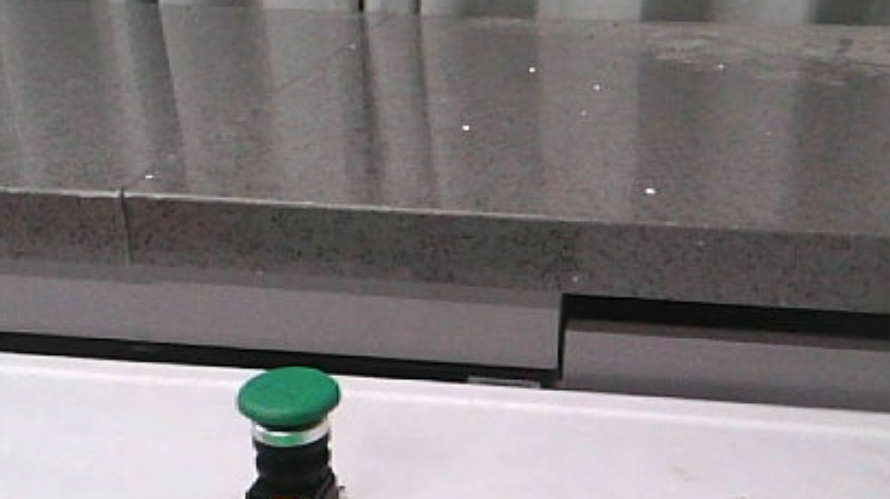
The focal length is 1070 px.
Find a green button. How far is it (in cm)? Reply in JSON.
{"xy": [285, 398], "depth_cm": 39.3}
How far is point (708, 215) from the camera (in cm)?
52.0
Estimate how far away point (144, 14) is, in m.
0.98
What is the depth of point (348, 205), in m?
0.53
